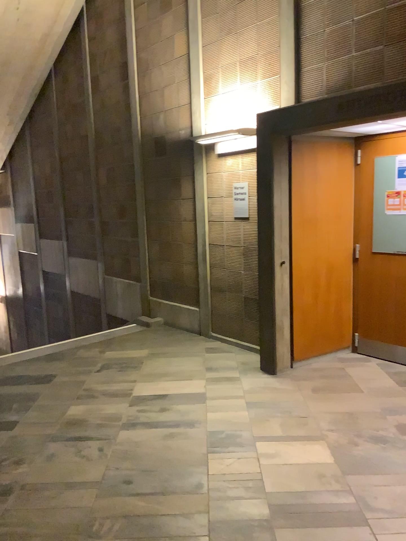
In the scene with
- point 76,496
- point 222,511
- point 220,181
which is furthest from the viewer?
point 220,181

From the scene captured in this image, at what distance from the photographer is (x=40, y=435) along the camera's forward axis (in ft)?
9.94

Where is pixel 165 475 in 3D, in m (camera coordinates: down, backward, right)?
(1.19, -2.53, -0.21)

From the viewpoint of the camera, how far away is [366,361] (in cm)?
421

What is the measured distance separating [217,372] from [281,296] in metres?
0.90

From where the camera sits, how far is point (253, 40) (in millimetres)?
4098

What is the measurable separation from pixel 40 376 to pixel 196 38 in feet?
12.2

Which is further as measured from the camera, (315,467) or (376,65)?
(376,65)

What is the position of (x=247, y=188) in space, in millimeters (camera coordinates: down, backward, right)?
(-745, -4375, 441)

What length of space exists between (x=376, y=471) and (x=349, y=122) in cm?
227

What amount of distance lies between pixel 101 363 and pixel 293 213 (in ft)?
7.63

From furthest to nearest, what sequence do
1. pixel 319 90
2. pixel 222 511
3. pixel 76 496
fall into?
pixel 319 90 → pixel 76 496 → pixel 222 511

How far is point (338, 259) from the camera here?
4344 millimetres

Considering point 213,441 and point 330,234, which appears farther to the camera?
point 330,234

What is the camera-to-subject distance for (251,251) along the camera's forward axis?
14.6 feet

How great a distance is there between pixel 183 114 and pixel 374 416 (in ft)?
11.7

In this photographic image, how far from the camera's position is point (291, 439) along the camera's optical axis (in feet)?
9.45

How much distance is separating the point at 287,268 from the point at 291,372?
0.93 meters

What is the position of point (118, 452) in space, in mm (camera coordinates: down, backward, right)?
(1163, -2785, -518)

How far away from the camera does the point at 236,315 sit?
469 cm

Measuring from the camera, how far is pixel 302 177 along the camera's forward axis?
400 cm

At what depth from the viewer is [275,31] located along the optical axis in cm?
390

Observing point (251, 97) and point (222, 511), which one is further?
point (251, 97)
